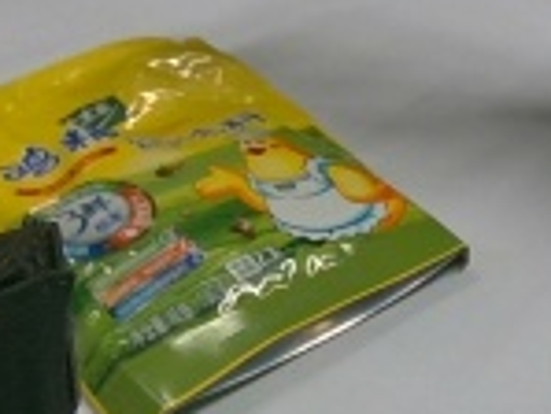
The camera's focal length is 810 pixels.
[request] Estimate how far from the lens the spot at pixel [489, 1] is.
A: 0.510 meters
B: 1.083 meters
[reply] A
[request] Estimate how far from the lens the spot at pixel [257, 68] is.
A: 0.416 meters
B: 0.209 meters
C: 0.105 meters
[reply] A
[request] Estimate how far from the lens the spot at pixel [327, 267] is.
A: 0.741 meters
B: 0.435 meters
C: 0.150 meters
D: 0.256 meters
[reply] D
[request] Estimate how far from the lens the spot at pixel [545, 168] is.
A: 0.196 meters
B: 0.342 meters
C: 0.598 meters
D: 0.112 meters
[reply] B
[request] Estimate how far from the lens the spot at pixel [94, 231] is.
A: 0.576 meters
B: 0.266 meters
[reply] B
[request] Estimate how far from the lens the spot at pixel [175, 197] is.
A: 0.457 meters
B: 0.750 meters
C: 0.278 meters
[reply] C
